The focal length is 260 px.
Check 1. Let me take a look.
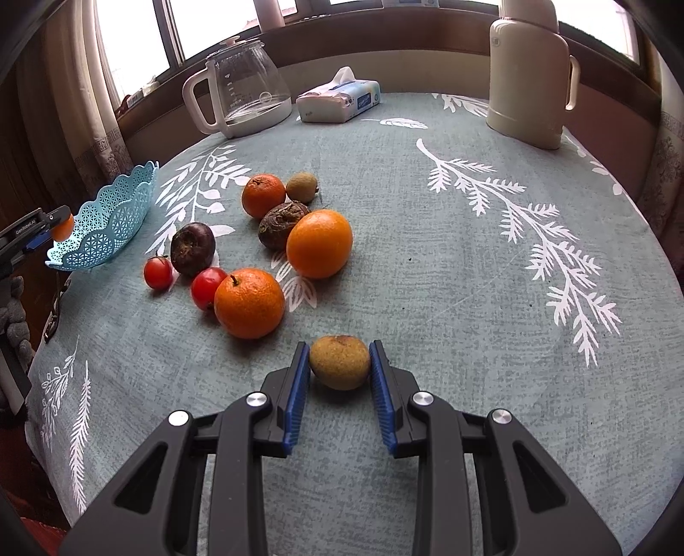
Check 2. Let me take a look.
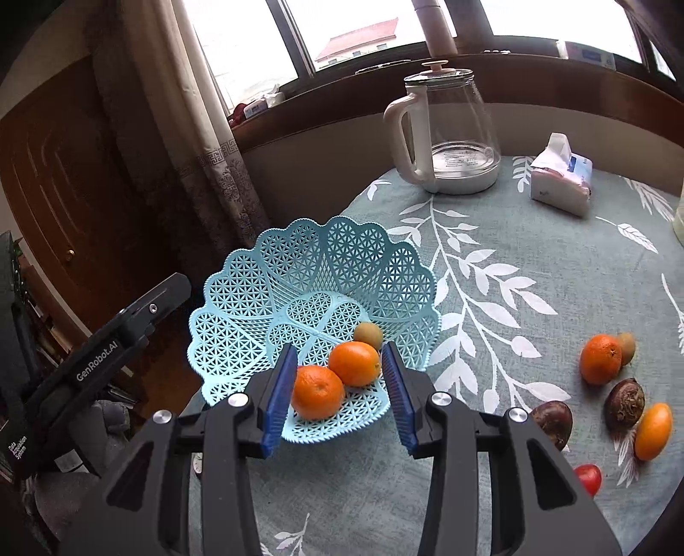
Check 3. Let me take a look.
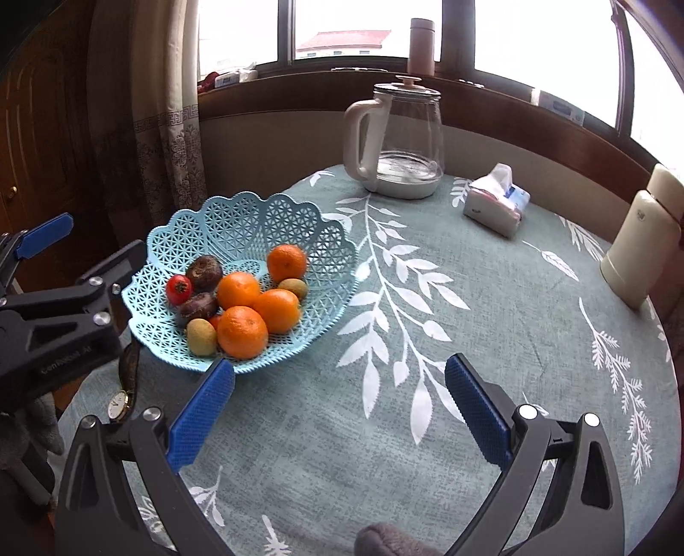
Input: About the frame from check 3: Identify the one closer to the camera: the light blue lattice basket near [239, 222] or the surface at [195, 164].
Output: The light blue lattice basket near [239, 222].
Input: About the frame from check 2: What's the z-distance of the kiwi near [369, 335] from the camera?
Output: Around 0.213 m.
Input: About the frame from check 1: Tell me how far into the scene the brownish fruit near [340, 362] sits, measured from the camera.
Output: Around 0.107 m.
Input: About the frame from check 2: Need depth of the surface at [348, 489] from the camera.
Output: Around 0.143 m.
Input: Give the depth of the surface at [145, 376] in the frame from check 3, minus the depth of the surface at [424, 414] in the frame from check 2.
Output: 0.102 m.
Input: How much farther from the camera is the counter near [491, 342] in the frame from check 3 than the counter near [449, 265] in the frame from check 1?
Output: 0.069 m.
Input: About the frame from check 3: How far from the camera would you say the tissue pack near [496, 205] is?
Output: Around 0.336 m.
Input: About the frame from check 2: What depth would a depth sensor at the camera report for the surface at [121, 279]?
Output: Around 1.192 m.
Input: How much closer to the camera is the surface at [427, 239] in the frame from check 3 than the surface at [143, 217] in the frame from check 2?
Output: 0.898 m.
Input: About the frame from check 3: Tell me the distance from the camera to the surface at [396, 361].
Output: Around 0.209 m.
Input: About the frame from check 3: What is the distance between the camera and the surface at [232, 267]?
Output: Around 0.274 m.
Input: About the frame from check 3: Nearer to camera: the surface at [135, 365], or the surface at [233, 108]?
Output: The surface at [135, 365].
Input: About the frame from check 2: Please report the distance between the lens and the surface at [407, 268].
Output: Around 0.231 m.
